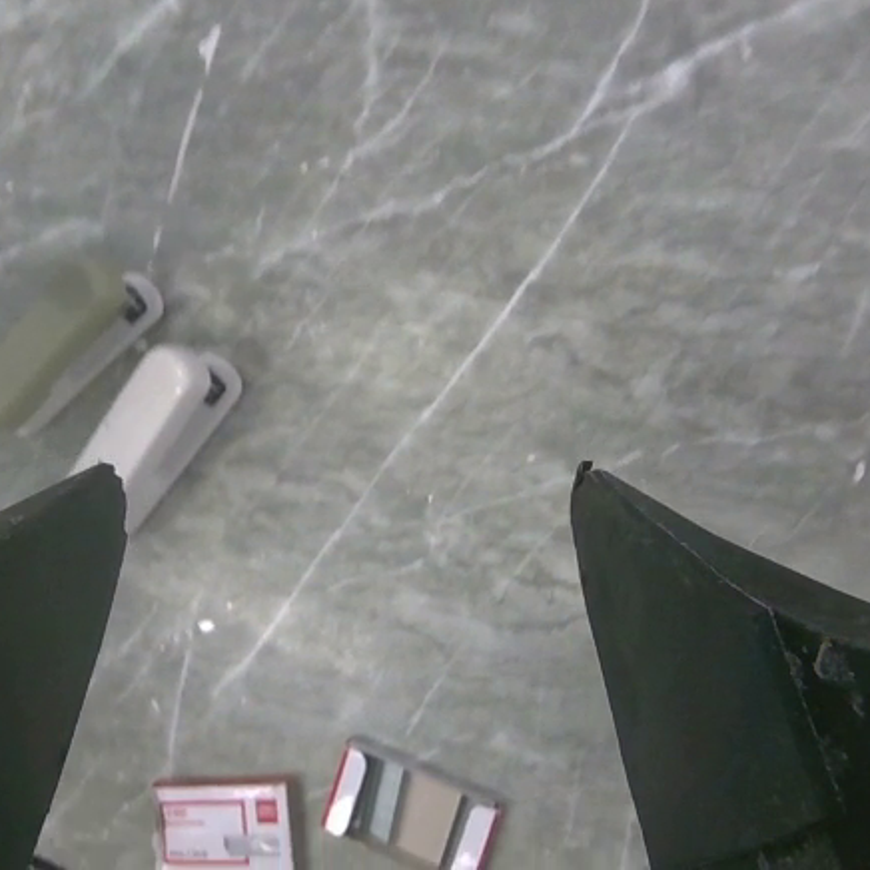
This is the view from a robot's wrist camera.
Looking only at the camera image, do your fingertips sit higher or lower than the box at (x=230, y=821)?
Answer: higher
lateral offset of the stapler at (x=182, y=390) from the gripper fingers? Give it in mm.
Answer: 78 to the left
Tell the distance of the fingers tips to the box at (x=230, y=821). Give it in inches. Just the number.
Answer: 10.6
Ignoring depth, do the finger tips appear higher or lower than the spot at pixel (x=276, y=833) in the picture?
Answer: higher
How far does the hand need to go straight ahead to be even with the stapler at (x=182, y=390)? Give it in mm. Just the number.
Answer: 131
